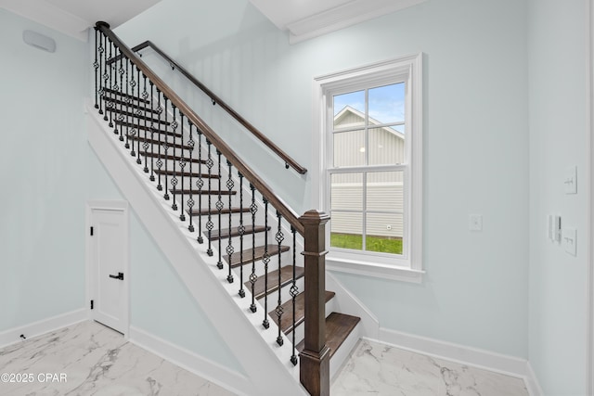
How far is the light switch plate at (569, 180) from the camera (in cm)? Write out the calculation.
Edges: (571, 166), (570, 194)
True span ≈ 12.3 cm
Span in pixels = √((571 − 570)² + (194 − 166)²) = 28 px
Focal length ≈ 290 px
Depth = focal length × true span ÷ span in pixels = 290 × 12.3 ÷ 28 = 127.4 cm
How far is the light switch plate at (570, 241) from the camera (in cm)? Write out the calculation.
Edges: (570, 227), (570, 254)
True span ≈ 11.8 cm
Span in pixels = 254 − 227 = 27 px
Depth = focal length × true span ÷ span in pixels = 290 × 11.8 ÷ 27 = 126.7 cm
